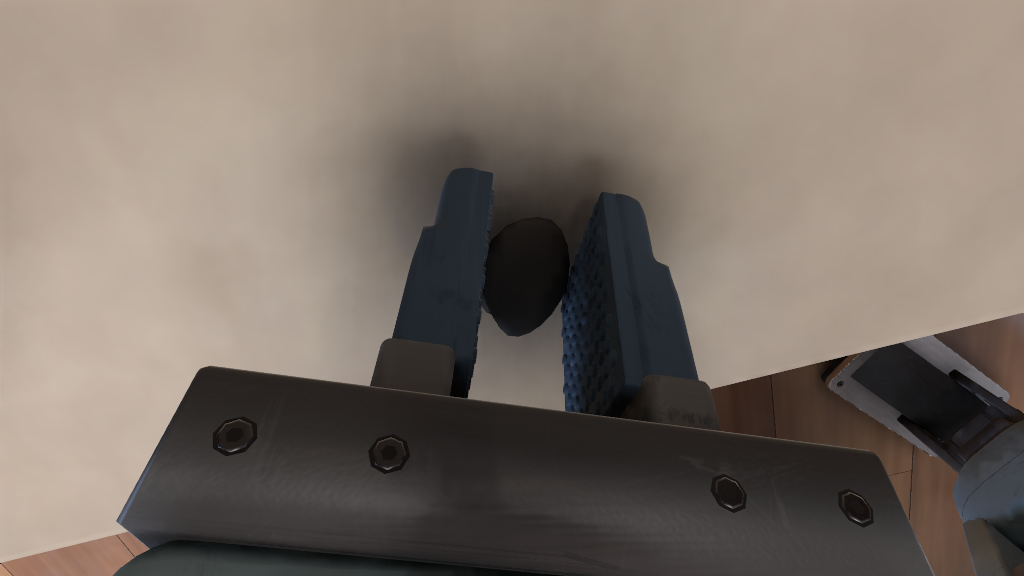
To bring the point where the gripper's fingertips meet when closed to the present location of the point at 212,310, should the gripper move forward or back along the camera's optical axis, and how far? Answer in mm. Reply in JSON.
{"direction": "forward", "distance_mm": 19}

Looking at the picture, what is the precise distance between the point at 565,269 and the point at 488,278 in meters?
0.02

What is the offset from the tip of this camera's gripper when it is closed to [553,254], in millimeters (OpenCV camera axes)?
(5, 4, -4)

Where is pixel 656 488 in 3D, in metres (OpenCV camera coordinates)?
(0.018, 0.025, 0.064)

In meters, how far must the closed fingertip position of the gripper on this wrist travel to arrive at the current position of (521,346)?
0.04

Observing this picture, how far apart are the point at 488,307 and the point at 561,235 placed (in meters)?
0.03

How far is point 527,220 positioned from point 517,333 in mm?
31

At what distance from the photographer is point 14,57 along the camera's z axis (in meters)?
0.12

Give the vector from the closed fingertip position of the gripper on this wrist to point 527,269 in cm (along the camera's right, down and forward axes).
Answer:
(-0.1, 0.8, -0.6)

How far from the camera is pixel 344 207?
0.455 ft

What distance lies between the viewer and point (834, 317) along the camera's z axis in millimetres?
157

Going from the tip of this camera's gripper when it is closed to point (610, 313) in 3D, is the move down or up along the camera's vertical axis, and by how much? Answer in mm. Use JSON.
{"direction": "down", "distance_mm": 17}

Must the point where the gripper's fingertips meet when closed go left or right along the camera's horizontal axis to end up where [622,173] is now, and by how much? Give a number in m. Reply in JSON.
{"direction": "right", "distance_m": 0.025}

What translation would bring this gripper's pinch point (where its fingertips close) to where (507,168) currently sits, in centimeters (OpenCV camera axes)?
(-0.6, -2.0, 0.5)

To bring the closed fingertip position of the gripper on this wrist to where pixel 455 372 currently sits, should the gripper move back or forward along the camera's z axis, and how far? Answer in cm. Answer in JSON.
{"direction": "back", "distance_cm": 4.8}

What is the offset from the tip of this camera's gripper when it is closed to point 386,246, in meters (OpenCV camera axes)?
(-0.040, 0.001, 0.013)

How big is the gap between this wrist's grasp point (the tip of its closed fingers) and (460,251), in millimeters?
39

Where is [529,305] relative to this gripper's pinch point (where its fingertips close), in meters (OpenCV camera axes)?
(-0.001, 0.017, -0.001)

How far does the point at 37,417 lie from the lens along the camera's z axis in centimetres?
16.2

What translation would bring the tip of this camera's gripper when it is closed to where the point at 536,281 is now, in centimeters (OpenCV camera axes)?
(0.1, 1.1, -0.4)
